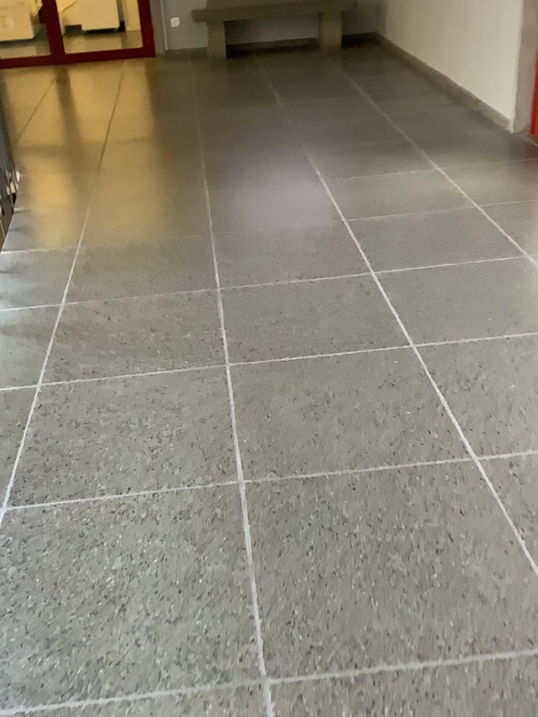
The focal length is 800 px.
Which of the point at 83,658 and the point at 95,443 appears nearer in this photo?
the point at 83,658

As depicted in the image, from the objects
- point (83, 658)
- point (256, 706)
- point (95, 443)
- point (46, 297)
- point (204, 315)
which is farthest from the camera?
point (46, 297)

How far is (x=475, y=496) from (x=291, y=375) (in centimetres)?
83

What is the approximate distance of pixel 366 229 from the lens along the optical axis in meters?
4.00

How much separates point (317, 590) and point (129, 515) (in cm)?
59

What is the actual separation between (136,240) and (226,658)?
105 inches

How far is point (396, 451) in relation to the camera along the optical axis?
2.44 m

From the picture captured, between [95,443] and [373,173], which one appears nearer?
[95,443]

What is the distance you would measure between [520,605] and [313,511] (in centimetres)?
58

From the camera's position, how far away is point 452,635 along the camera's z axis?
72.3 inches

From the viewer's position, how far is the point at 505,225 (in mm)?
3926

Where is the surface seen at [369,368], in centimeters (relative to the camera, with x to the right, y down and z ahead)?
(36, 3, 285)

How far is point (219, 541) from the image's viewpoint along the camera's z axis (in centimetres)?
214

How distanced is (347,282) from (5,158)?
1.92m

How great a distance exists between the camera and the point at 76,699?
68.6 inches

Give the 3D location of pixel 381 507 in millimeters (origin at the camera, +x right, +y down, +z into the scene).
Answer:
(307, 408, 2221)

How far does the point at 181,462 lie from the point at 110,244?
75.8 inches

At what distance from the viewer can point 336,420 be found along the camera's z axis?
2.58 metres

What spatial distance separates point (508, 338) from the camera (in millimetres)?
2976

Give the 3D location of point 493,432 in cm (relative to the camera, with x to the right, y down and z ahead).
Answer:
(69, 23, 248)

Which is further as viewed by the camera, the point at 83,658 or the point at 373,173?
the point at 373,173

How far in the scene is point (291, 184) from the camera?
4656mm

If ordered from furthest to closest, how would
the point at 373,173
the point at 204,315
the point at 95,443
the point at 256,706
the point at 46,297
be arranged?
the point at 373,173 > the point at 46,297 > the point at 204,315 > the point at 95,443 > the point at 256,706
